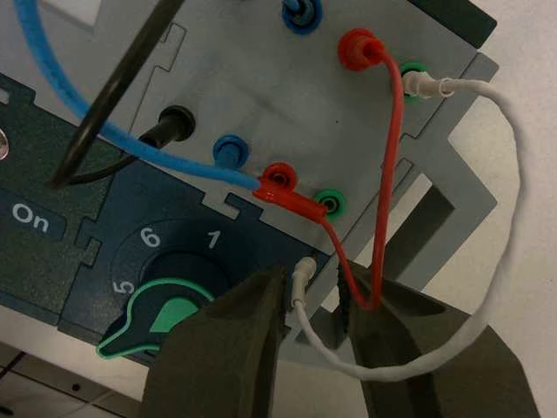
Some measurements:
quick check: the surface at column 556, row 157 or the red plug at column 294, row 200 closer to cam?
The red plug at column 294, row 200.
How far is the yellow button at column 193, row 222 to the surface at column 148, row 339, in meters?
Can't see any yellow button.
